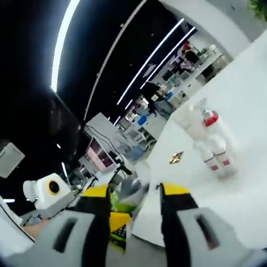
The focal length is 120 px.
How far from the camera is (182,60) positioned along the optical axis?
143.71 inches

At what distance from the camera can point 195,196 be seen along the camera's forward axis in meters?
0.236

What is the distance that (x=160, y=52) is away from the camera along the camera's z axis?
438.4cm

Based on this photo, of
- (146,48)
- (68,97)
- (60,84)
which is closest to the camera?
(60,84)

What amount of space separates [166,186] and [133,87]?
5.458m

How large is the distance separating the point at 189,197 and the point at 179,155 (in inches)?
17.02

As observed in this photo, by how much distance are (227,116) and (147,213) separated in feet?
1.503

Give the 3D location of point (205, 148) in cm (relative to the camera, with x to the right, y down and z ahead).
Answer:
(13.9, 3.0, 19.5)

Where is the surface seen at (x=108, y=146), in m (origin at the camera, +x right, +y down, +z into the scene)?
(-1.010, 0.533, 4.677)

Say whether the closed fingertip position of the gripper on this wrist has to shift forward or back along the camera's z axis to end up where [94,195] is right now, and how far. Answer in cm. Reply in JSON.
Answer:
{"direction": "back", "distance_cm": 4.3}

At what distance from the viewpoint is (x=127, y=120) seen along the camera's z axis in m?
5.296

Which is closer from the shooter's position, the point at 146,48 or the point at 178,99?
the point at 146,48

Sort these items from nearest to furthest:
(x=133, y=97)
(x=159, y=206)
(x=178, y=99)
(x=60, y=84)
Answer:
1. (x=159, y=206)
2. (x=60, y=84)
3. (x=178, y=99)
4. (x=133, y=97)

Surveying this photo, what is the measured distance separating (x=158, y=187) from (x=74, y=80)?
2.966 meters

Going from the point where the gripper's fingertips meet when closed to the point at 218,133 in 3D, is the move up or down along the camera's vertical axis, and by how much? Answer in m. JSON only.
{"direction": "up", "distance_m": 0.054}

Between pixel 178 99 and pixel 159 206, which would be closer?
pixel 159 206

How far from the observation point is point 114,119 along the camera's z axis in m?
5.934

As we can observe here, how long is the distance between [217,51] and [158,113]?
3.687 meters

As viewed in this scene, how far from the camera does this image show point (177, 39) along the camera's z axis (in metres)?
3.809

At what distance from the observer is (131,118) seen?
5.207 m

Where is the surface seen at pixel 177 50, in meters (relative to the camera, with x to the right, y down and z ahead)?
(1.990, -3.800, 4.099)

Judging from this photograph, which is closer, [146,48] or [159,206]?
[159,206]

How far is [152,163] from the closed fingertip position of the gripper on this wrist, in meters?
0.552

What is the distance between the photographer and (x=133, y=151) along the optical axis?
3.819 m

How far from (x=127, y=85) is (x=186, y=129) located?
515.6 cm

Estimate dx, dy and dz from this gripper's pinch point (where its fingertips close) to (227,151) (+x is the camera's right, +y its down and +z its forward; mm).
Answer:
(169, -20, 42)

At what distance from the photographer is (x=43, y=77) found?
1.534 m
